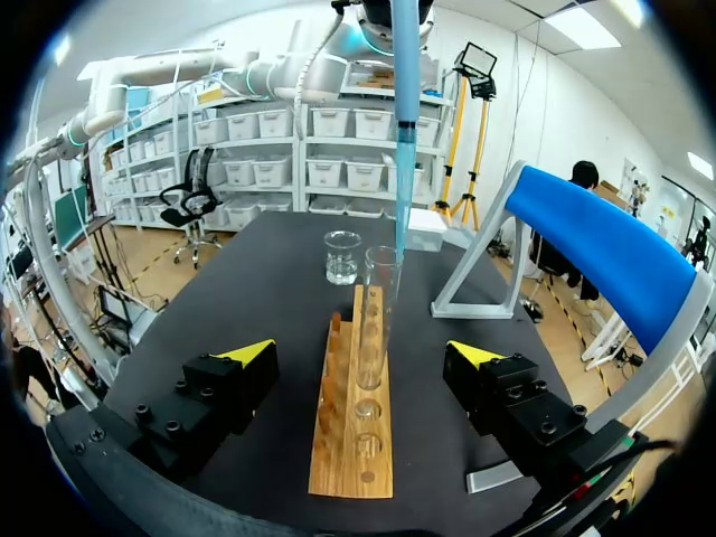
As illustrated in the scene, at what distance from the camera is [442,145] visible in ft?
5.518

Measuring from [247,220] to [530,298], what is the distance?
2538 millimetres

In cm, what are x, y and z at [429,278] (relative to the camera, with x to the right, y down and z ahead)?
(13.7, 3.5, 47.5)

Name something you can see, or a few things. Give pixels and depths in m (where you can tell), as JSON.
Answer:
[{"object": "tube", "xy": [378, 313]}, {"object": "rack", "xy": [352, 448], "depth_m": 0.130}]

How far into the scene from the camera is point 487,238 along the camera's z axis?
30.3cm

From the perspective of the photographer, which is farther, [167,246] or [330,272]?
[167,246]

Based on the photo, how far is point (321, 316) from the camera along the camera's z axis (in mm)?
362

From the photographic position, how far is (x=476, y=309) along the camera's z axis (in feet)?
1.237

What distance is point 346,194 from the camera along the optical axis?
1.870 metres

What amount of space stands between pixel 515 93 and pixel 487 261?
2.409 metres

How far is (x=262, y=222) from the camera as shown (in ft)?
2.146

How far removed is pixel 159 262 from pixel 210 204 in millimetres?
853

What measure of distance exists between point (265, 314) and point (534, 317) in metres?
1.873

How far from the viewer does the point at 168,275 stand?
151.2 cm

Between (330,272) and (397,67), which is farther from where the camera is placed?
(330,272)

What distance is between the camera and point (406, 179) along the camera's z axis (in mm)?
97

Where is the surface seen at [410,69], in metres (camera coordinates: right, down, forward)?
(0.019, -0.076, 0.069)

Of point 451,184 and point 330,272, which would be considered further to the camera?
point 451,184
